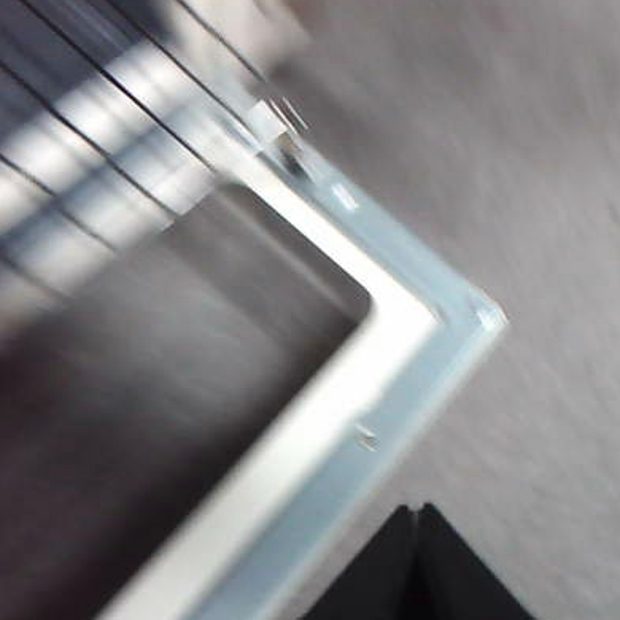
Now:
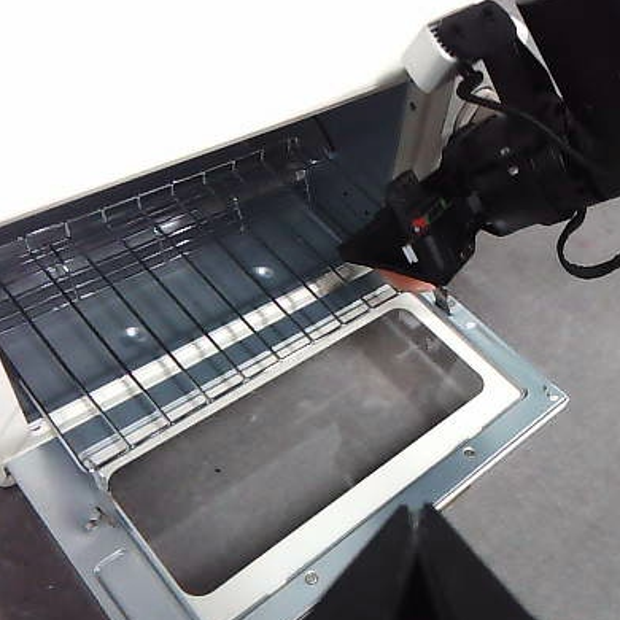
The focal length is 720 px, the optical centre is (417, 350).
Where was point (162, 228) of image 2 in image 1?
out of view
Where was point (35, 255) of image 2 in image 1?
out of view
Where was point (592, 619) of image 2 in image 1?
out of view
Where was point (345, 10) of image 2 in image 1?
out of view
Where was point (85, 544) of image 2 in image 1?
out of view
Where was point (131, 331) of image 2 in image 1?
out of view
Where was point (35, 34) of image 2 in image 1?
out of view
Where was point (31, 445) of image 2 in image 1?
out of view
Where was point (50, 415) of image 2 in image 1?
out of view
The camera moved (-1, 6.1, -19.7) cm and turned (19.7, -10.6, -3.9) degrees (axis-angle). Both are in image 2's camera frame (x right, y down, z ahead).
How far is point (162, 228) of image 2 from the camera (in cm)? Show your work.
In image 1: out of view, so can't triangulate
Depth by eye ≈ 51.5 cm
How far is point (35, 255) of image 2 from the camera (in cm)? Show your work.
In image 1: out of view, so can't triangulate
Depth by eye ≈ 46.5 cm
